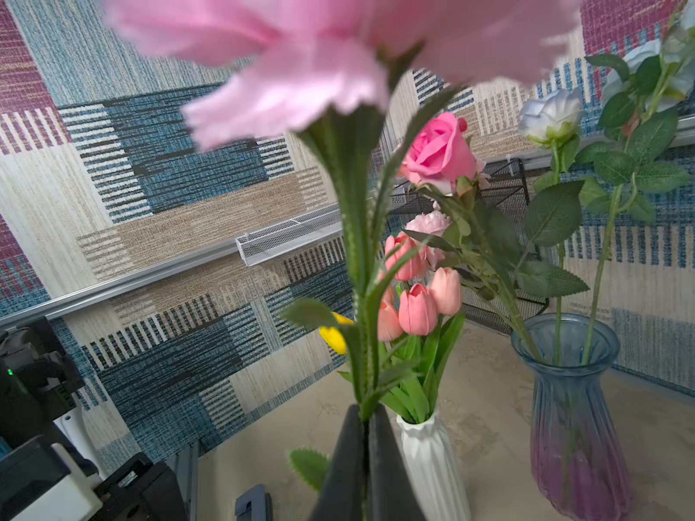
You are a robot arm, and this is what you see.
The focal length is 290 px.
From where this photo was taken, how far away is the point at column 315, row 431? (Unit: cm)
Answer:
63.7
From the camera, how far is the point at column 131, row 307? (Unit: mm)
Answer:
663
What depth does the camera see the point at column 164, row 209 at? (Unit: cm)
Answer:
66.6
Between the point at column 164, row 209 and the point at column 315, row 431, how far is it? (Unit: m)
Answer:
0.557
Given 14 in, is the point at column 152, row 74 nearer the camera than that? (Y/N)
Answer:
N
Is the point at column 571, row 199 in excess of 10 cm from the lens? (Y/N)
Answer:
Y
